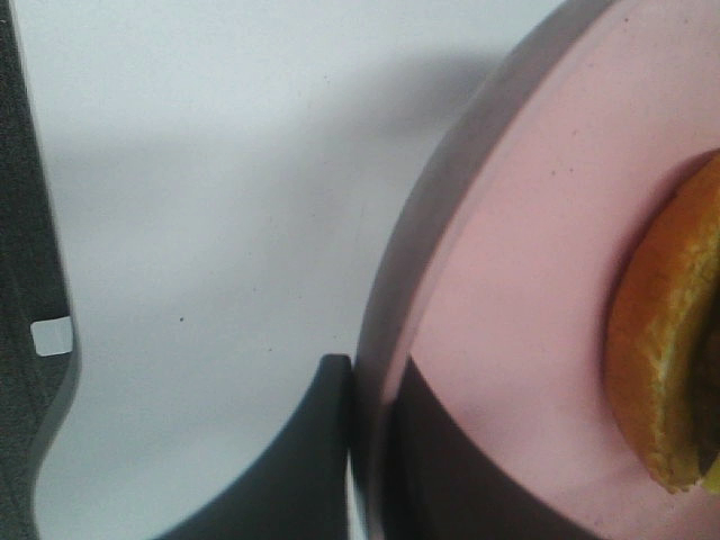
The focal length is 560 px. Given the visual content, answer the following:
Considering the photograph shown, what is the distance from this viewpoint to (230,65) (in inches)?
7.61

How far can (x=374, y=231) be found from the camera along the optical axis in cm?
24.6

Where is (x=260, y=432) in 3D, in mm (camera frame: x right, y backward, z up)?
(-43, -245, -80)

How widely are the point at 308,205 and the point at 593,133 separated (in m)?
0.134

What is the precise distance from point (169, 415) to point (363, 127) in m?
0.137

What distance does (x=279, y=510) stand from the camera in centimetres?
6.5

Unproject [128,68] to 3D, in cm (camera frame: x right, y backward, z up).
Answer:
(-7.3, -17.8, 5.7)

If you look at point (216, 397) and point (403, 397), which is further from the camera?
point (216, 397)

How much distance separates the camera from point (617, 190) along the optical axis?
119mm

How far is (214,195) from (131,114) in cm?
3.8

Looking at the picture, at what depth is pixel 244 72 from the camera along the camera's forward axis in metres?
0.196

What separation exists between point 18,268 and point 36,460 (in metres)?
0.073

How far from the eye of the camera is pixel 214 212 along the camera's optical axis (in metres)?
0.205

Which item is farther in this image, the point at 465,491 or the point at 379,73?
the point at 379,73

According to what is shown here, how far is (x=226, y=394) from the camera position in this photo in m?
0.230

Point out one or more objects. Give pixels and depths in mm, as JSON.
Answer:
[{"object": "burger", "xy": [664, 360], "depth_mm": 125}, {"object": "plate", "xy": [518, 281], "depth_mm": 115}]

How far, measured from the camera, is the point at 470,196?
0.255ft

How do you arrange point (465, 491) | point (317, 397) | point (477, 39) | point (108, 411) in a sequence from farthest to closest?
point (477, 39) > point (108, 411) > point (317, 397) > point (465, 491)
